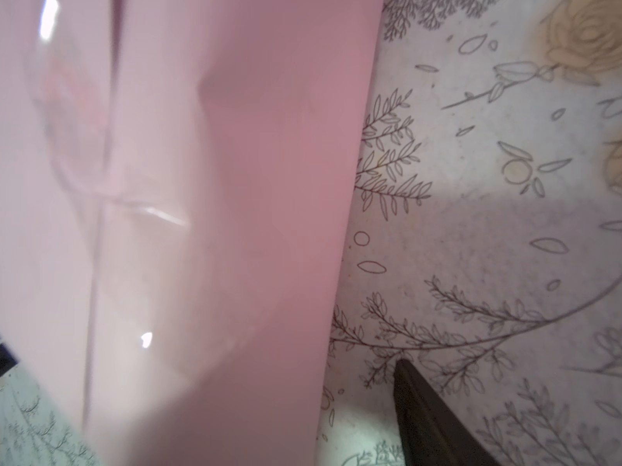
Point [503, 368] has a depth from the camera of 8.4 cm.
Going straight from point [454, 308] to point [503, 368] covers 2.2 cm.
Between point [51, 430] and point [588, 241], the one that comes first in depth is point [588, 241].
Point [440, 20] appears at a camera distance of 9.4 cm.
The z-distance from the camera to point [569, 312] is 7.7 cm.
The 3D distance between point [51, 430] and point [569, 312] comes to 35.6 cm.
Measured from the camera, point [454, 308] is 9.1 cm away.
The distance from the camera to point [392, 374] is 10.0 cm.
